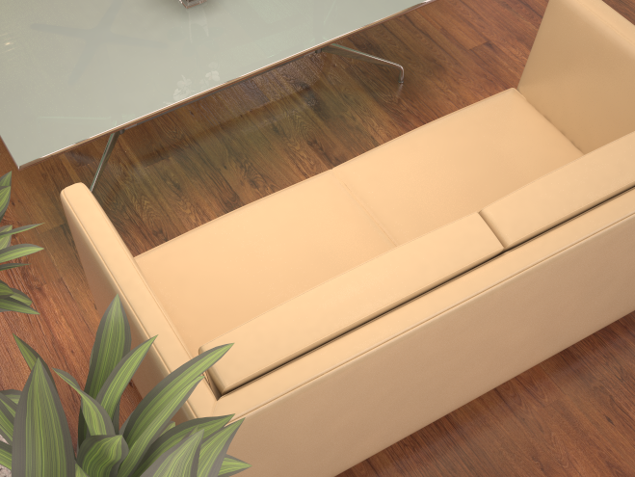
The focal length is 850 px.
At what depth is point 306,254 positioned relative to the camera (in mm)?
2624

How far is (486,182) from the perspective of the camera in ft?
9.29

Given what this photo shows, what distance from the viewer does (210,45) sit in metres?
3.03

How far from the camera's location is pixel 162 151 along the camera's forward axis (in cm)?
349

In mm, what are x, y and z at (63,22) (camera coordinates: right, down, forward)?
(-915, -773, 3099)

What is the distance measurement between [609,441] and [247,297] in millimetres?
1241

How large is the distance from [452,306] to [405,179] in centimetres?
85

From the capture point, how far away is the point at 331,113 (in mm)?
3645

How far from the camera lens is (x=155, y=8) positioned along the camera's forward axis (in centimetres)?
316

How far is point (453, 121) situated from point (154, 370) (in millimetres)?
1484

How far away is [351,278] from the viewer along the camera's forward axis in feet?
6.75

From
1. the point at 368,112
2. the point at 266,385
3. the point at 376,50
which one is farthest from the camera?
the point at 376,50

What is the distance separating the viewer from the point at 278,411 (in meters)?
1.92

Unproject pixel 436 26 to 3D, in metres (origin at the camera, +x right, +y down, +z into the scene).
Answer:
(0.53, -0.95, 4.01)

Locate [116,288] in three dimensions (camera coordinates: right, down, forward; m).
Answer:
(-0.50, 0.12, 2.08)

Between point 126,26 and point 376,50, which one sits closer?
point 126,26

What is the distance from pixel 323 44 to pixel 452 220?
797 mm

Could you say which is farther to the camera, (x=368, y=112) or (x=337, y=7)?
(x=368, y=112)

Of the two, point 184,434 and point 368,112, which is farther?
point 368,112

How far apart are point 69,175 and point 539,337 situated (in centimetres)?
194

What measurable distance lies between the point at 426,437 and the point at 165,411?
5.11 feet

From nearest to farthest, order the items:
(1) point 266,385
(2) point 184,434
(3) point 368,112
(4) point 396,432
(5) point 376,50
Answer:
1. (2) point 184,434
2. (1) point 266,385
3. (4) point 396,432
4. (3) point 368,112
5. (5) point 376,50

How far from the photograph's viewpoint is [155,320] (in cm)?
201
